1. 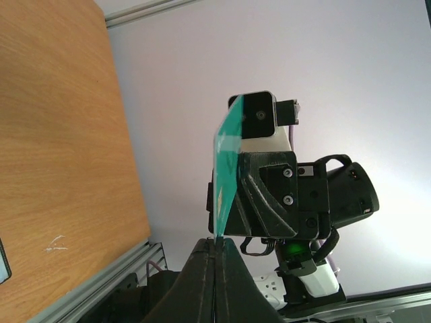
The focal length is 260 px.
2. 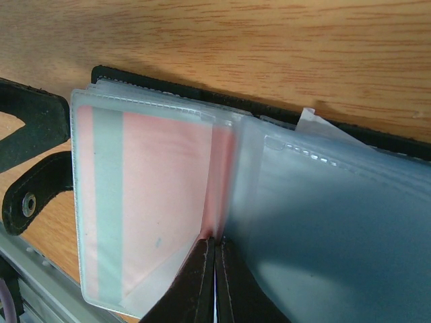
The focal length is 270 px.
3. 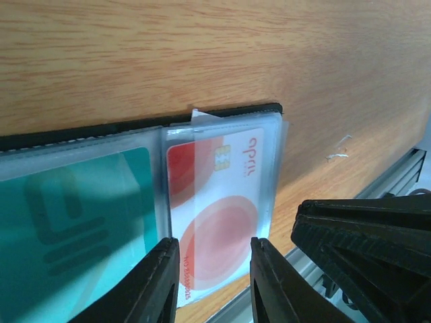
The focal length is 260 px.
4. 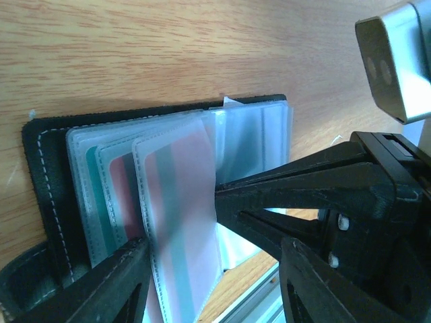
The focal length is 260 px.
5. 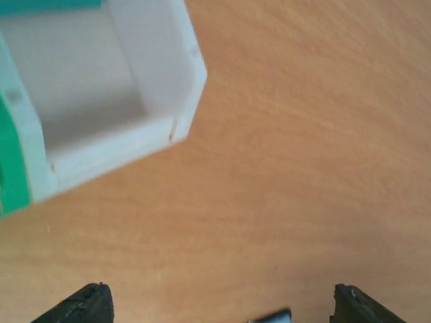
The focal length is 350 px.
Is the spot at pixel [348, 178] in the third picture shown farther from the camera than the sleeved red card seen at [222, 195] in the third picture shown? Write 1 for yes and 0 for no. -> 1
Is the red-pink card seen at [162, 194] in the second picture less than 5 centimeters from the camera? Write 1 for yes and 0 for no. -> 0
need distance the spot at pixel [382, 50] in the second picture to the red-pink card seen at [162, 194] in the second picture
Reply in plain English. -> My estimate is 7.4 centimeters.
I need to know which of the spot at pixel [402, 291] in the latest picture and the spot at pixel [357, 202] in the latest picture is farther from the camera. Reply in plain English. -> My answer is the spot at pixel [402, 291] in the latest picture.
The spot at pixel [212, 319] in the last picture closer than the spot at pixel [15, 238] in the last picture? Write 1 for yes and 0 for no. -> 0
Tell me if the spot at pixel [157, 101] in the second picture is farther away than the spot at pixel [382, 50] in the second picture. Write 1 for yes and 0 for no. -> 1
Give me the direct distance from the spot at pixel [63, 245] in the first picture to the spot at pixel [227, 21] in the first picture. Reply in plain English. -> Around 73.8 centimeters.
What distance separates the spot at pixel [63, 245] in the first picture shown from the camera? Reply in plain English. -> It's 41.7 centimeters away.
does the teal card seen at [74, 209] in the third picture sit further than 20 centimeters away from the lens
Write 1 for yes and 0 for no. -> 0
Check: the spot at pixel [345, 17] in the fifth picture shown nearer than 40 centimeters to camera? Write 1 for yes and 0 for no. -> 0
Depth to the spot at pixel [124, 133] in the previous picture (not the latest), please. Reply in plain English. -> Close to 9.7 centimeters.
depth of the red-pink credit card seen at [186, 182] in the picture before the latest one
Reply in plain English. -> The camera is 11.4 centimeters from the red-pink credit card seen at [186, 182] in the picture before the latest one.
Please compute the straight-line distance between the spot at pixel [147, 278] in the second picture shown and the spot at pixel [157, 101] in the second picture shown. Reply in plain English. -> Straight line: 7.0 centimeters.
